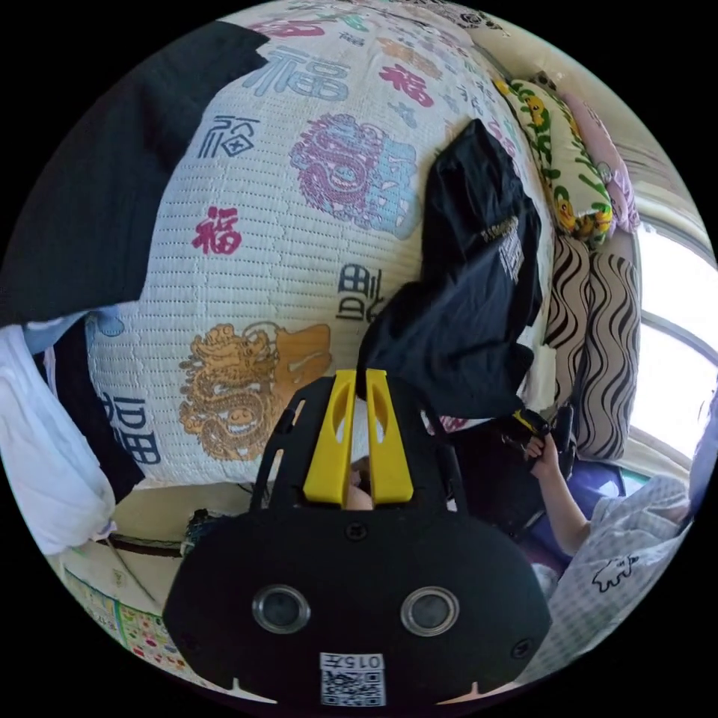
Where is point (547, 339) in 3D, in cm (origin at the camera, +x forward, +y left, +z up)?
(71.0, -83.6, 12.2)

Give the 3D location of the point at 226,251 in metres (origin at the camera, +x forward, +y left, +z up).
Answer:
(0.135, 0.110, 0.094)

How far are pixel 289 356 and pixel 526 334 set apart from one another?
0.711 m

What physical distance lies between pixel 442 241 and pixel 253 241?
21.5cm

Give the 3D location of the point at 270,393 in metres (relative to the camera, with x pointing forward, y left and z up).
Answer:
(0.197, 0.091, -0.027)

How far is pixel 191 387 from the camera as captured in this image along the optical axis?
0.149m

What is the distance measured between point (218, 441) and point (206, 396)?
0.164ft

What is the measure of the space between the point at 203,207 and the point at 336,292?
0.488ft

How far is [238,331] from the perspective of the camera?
0.537 feet

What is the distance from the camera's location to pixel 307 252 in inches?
6.78

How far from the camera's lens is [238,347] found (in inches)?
6.61

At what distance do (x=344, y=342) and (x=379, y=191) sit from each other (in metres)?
0.175

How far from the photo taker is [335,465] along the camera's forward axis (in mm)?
69

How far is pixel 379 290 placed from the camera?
22.2 cm

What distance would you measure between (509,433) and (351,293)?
0.838 metres

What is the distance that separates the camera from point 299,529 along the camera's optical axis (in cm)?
4.5

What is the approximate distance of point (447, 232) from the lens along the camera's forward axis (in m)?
0.219

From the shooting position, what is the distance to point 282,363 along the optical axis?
195 mm

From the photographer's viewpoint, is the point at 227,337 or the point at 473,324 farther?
the point at 473,324

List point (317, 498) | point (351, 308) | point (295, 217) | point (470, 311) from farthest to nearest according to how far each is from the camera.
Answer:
point (470, 311), point (351, 308), point (295, 217), point (317, 498)

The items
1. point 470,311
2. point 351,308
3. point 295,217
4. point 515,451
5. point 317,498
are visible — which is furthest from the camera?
point 515,451

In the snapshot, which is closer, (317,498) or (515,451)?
(317,498)

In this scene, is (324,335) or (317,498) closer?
(317,498)
